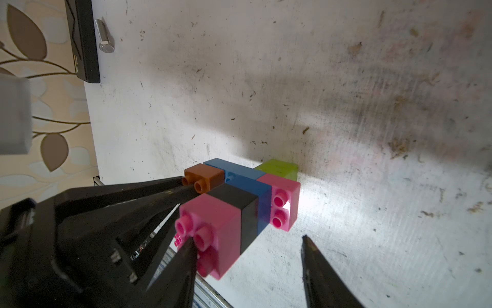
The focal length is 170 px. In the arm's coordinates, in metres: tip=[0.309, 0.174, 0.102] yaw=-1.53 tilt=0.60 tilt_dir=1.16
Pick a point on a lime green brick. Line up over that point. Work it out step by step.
Lime green brick: pixel (279, 168)
Spot straight below the gripper: (282, 209)
Error right in the image ~ -0.019 m
Error up in the image ~ 0.017 m
Image right, in the arm's axes = (cos(yaw), sin(yaw)) = (cos(-1.53), sin(-1.53)) = (0.041, -0.999)
Image up, in the arm's axes = (-sin(yaw), cos(yaw)) = (0.999, 0.041)
Move = error right * image right + error up * image up = -0.019 * (0.041, -0.999) + 0.017 * (0.999, 0.041) = (0.016, 0.020) m
Goal = tip + move = (0.309, 0.174) + (0.016, 0.020) = (0.325, 0.194) m
Length of the move = sqrt(0.016**2 + 0.020**2) = 0.026 m
Already lined up (within 0.02 m)? 0.026 >= 0.02, so no
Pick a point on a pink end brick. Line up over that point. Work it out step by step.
Pink end brick: pixel (286, 188)
Spot straight below the gripper: (282, 209)
Error right in the image ~ 0.001 m
Error up in the image ~ 0.015 m
Image right, in the arm's axes = (cos(yaw), sin(yaw)) = (cos(-1.53), sin(-1.53)) = (0.041, -0.999)
Image up, in the arm's axes = (-sin(yaw), cos(yaw)) = (0.999, 0.041)
Move = error right * image right + error up * image up = 0.001 * (0.041, -0.999) + 0.015 * (0.999, 0.041) = (0.015, 0.000) m
Goal = tip + move = (0.309, 0.174) + (0.015, 0.000) = (0.324, 0.174) m
Length of the move = sqrt(0.015**2 + 0.000**2) = 0.015 m
Already lined up (within 0.02 m)? 0.015 < 0.02, so yes
